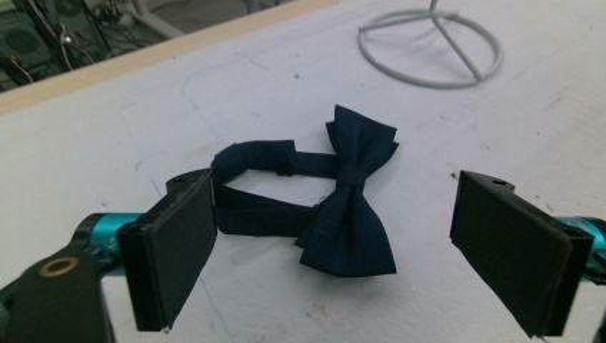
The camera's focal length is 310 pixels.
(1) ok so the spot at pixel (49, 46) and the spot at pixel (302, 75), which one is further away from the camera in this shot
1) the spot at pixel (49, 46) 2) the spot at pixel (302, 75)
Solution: 1
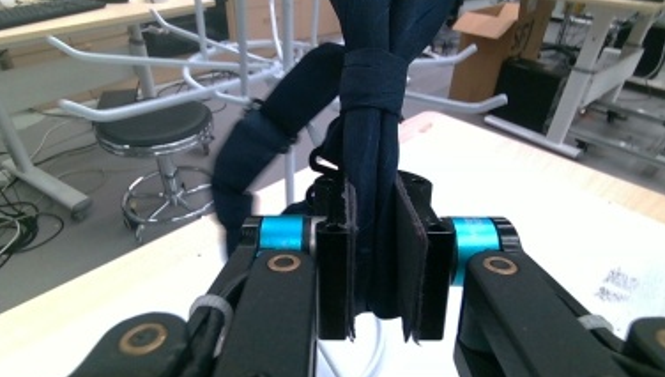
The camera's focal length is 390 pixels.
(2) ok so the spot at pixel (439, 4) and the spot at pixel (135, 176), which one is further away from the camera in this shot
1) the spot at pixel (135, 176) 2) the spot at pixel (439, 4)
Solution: 1
